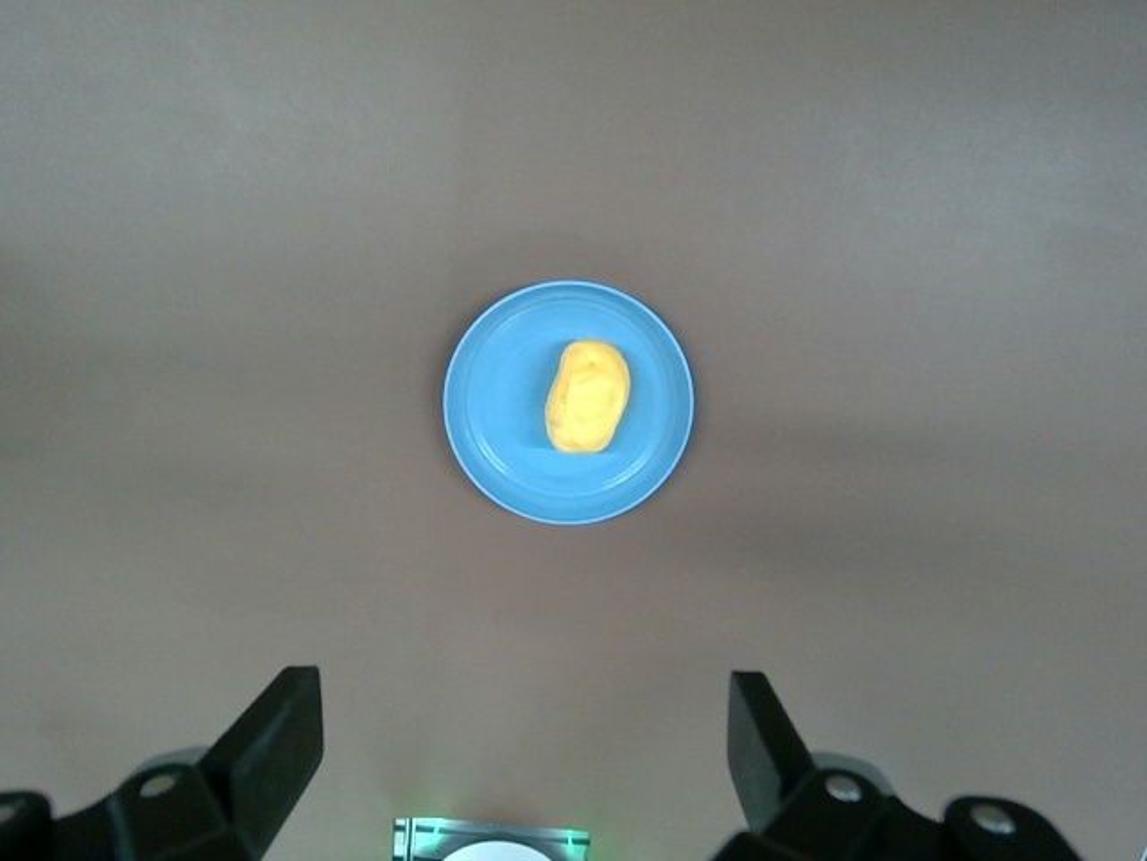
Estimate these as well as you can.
Input: If a label said the potato located at (586, 399) is longer than the blue plate located at (504, 366), would the label be inaccurate?
Output: yes
Input: If you could just squeeze the potato located at (586, 399) through an opening, would the blue plate located at (504, 366) make it through that same opening?
Output: no
